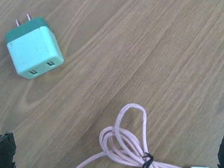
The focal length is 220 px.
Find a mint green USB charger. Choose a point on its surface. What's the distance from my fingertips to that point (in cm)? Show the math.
Where the fingertips would meet: at (115, 147), depth ≈ 9.5 cm
Mint green USB charger: at (34, 47), depth ≈ 19.5 cm
Forward = object depth − fingertip depth = 19.5 − 9.5 = 10.0 cm
Right of the fingertips ≈ -7.2 cm
Down from the fingertips ≈ -5.3 cm
Total distance = √(forward² + right² + down²) = √(10.0² + (-7.2)² + (-5.3)²) = 13.4 cm
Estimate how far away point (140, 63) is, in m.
0.20
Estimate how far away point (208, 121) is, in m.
0.18
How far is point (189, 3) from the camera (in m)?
0.22
